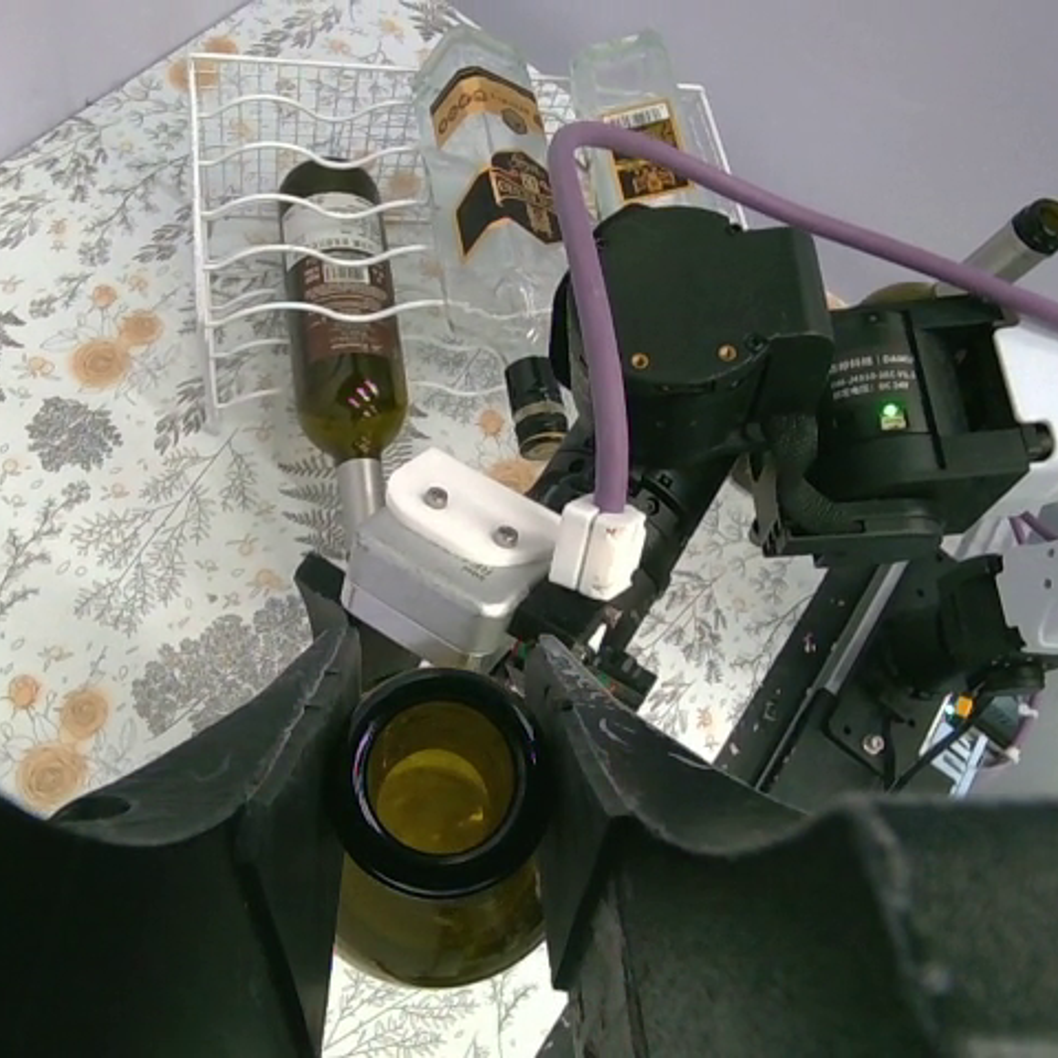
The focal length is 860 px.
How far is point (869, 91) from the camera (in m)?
0.69
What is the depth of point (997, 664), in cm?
55.3
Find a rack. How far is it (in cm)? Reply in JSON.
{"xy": [267, 115], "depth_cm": 73.1}
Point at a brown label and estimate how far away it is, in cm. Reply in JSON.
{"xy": [479, 89], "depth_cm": 50.9}
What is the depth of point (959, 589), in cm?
57.6
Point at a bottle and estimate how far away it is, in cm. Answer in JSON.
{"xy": [439, 783], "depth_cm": 11.2}
